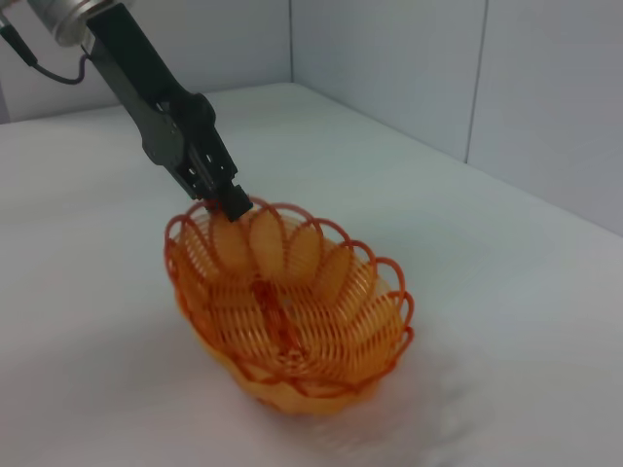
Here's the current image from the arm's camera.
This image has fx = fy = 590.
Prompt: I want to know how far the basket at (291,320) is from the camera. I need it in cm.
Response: 35.8 cm

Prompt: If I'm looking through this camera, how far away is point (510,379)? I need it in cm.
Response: 32.5 cm

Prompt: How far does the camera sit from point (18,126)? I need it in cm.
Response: 72.1 cm

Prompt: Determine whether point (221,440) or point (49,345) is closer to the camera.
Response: point (221,440)

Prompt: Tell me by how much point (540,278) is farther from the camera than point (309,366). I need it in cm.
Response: 9.2 cm

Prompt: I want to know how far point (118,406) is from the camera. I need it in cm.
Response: 31.1 cm

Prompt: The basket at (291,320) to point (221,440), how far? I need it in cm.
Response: 8.9 cm

